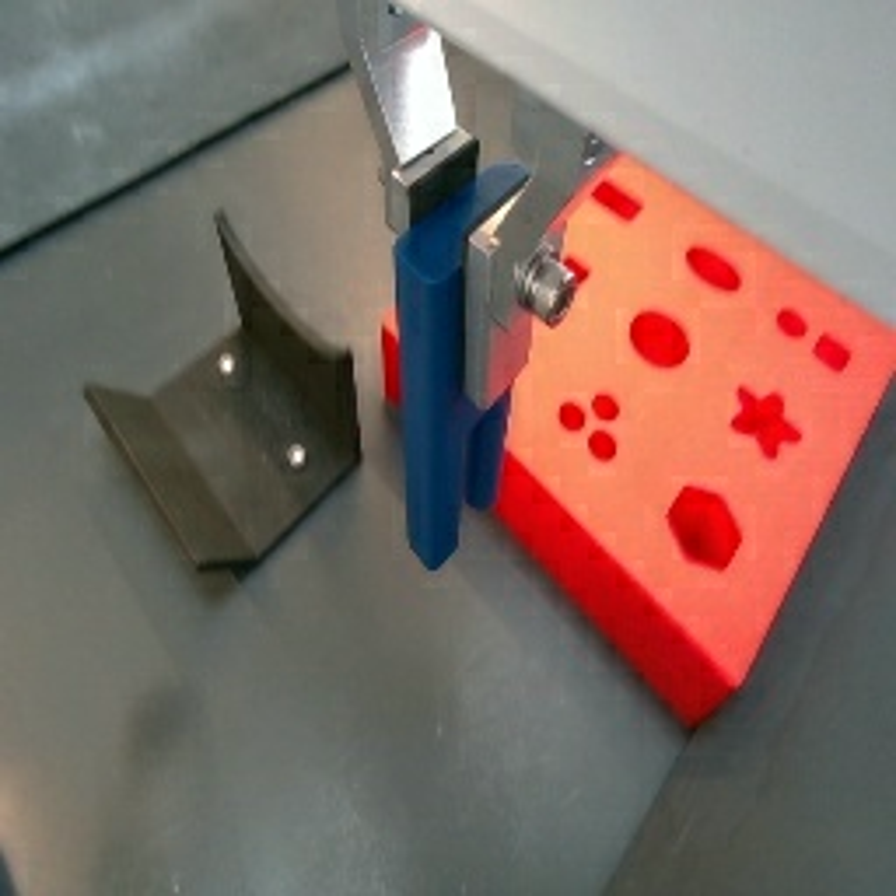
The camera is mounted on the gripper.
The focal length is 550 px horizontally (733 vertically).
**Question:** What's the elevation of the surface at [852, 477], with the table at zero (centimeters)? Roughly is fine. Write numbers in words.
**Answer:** two centimetres

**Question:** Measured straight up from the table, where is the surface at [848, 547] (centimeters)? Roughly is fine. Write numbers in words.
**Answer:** three centimetres

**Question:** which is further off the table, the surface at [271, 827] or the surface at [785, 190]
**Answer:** the surface at [785, 190]

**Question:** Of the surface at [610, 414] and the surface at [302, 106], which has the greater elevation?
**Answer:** the surface at [610, 414]

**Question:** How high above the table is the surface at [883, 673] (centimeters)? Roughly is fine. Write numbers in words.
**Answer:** six centimetres

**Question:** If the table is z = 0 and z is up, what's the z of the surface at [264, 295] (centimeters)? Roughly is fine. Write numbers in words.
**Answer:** six centimetres

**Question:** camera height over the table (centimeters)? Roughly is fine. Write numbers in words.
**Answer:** twenty-eight centimetres

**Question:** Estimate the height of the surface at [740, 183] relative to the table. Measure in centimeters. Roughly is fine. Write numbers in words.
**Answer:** twenty-four centimetres

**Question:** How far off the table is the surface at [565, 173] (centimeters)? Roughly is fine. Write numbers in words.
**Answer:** twenty-two centimetres

